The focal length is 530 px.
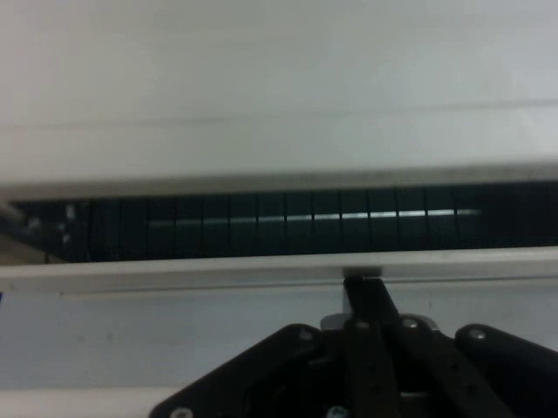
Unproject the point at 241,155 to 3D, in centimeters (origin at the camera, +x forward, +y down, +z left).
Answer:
(17.6, -1.8, 1.3)

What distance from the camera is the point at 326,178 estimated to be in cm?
17.9

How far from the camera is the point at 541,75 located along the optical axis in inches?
6.98

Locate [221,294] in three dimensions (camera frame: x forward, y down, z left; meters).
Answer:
(0.464, 0.076, 0.052)

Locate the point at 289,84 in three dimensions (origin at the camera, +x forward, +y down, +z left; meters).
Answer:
(0.182, -0.043, -0.003)

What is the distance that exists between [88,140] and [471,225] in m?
0.353

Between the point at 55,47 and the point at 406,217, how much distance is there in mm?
330

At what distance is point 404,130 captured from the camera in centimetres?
17.5

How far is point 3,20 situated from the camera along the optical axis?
19.5 centimetres

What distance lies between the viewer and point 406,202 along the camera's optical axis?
17.97 inches

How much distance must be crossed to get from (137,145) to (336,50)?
0.076 metres

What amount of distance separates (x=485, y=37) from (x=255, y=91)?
0.081 m

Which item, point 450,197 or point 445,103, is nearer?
point 445,103

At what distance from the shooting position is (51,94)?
7.32 inches

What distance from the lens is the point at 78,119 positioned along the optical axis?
7.18 inches

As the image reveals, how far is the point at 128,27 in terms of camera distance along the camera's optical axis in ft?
0.631

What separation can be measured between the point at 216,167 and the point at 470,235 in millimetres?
328

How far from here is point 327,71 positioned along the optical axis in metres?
0.182

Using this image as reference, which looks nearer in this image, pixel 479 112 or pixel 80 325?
pixel 479 112

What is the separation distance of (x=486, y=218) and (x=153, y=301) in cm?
29.5
